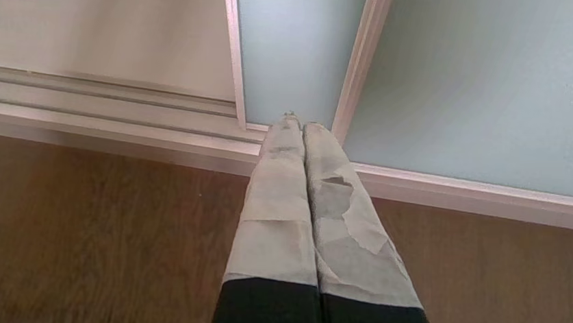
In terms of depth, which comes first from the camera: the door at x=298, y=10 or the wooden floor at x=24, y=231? The door.
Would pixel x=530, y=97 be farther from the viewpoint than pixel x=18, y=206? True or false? False
